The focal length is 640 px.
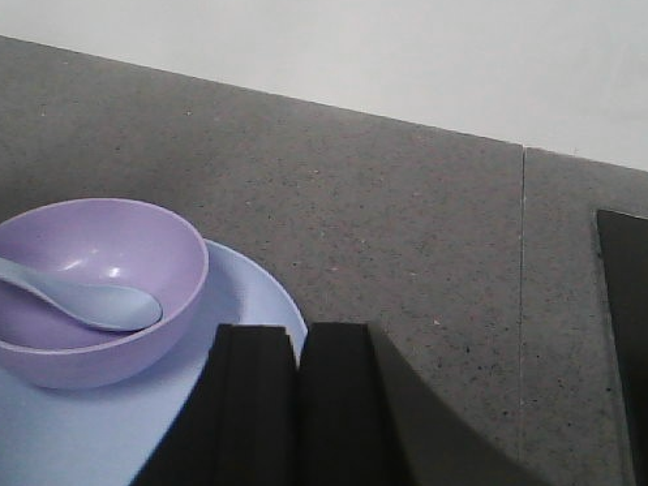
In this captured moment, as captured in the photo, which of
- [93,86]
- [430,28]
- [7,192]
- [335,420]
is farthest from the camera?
[93,86]

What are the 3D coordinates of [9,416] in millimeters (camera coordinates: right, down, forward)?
(-161, 89, 335)

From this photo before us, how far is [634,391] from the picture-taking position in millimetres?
405

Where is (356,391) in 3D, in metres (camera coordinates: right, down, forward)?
(0.005, 0.022, 0.096)

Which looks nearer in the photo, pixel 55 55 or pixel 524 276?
pixel 524 276

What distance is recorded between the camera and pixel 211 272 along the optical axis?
1.362ft

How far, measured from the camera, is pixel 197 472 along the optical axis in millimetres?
77

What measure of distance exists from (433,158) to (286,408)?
1.798ft

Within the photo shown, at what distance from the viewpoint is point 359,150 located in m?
0.614

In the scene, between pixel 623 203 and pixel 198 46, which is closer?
pixel 623 203

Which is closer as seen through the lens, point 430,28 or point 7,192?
point 7,192

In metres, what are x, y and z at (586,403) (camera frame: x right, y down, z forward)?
(0.154, 0.094, 0.399)

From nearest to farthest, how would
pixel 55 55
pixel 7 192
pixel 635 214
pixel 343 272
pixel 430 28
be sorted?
pixel 343 272
pixel 7 192
pixel 635 214
pixel 430 28
pixel 55 55

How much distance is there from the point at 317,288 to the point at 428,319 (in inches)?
3.02

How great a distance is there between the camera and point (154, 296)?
1.322ft

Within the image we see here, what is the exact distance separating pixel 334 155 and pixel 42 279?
0.995ft

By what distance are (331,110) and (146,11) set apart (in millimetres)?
230

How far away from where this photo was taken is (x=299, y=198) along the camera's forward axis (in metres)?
0.537

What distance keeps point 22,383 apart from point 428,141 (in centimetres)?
43.3

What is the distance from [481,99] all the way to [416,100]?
64mm

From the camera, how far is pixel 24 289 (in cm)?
37.6

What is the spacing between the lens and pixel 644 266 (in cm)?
50.6

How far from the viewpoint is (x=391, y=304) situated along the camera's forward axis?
0.446 m
